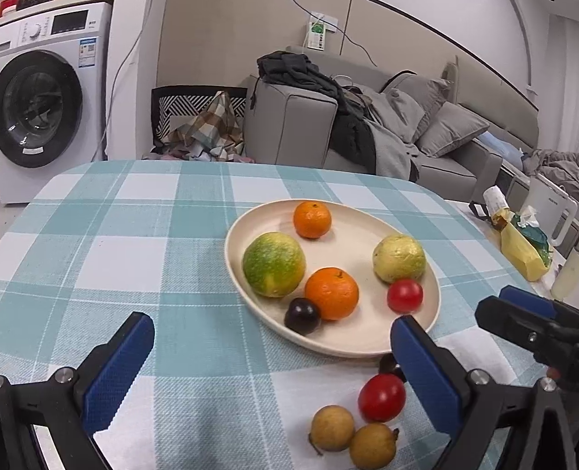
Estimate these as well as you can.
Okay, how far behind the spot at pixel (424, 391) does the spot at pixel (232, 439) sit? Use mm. 73 millimetres.
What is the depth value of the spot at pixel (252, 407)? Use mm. 175 millimetres.
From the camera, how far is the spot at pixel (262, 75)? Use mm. 1162 millimetres.
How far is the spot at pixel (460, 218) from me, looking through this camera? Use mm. 550 millimetres.
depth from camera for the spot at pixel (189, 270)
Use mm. 275 millimetres.
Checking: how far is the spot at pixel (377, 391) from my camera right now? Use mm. 171 millimetres.
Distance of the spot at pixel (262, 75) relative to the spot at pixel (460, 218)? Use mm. 1059 millimetres.
